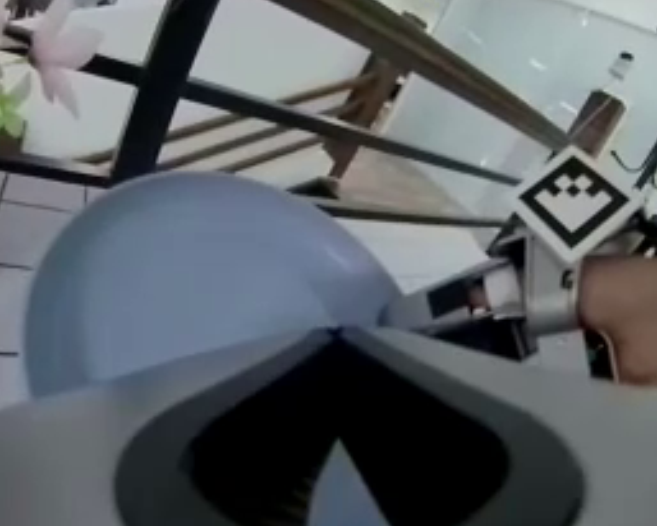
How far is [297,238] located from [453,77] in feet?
1.950

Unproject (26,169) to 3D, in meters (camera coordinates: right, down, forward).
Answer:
(-0.411, -0.102, 0.433)

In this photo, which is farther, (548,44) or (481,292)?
(548,44)

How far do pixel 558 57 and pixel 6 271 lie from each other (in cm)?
417.0

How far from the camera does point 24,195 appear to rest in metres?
0.257

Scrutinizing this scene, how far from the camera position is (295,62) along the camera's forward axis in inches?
79.53

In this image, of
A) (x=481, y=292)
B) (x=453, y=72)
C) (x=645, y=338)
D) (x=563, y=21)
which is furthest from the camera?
(x=563, y=21)

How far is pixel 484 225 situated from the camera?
1339 mm

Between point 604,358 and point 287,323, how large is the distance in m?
0.207

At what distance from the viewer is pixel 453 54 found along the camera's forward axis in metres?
0.668

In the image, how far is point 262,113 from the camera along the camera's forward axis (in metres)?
0.569

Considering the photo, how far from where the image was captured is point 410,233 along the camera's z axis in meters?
0.579

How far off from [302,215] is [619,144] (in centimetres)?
363.5

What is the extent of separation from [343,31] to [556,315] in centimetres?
50.7

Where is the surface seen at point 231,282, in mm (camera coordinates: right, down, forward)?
(-66, 15, 266)

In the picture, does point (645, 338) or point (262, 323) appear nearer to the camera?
point (645, 338)

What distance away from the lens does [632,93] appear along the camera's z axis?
2.588m

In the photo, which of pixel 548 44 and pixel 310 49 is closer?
pixel 310 49

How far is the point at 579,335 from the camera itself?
0.685 feet

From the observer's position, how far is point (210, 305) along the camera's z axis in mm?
248

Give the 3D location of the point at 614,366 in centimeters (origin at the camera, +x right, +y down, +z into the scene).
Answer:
(16.7, 7.1, 20.6)

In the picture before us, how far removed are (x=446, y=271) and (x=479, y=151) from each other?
340.6cm

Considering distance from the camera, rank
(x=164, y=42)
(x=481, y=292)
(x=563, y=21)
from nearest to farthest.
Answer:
(x=481, y=292) < (x=164, y=42) < (x=563, y=21)
